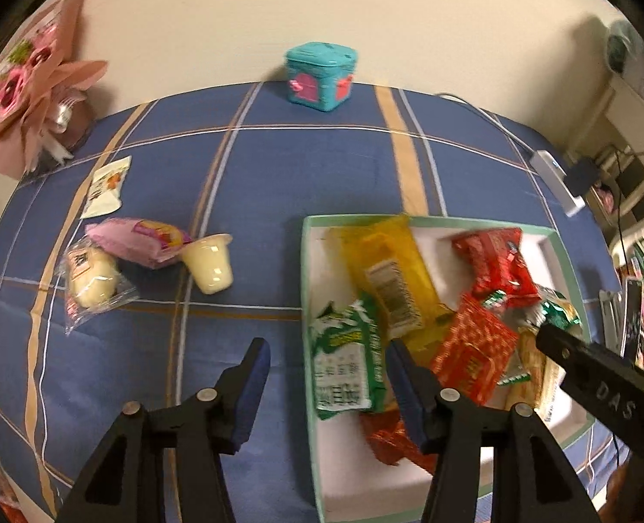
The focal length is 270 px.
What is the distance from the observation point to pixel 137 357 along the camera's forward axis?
6.67 inches

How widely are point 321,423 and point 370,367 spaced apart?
2.49 inches

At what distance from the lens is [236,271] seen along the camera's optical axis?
0.685 ft

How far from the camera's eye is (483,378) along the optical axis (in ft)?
0.45

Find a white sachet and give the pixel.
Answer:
(107, 187)

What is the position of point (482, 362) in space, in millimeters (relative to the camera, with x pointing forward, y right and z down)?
(143, 106, 66)

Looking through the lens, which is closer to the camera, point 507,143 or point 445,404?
point 445,404

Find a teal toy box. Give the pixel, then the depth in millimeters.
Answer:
[321, 77], 272 millimeters

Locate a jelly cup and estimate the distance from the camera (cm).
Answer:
[208, 263], 18.2 cm

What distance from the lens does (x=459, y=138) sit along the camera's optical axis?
0.31 meters

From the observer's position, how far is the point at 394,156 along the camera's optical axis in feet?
0.91

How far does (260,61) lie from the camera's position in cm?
33.2

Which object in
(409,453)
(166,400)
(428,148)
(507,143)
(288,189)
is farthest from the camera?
(507,143)

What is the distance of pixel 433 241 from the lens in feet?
0.75

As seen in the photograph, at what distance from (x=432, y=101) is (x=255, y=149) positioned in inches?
12.25

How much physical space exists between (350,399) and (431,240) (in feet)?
0.52

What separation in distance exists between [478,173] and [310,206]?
221mm

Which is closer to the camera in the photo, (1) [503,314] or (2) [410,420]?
(2) [410,420]

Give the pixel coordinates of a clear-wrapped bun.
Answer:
[92, 278]

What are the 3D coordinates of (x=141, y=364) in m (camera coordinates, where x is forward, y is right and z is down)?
(0.168, -0.148, 0.081)

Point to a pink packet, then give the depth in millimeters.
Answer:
(141, 241), 167 millimeters

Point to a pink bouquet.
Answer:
[29,97]

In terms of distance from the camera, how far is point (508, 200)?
26.8 cm
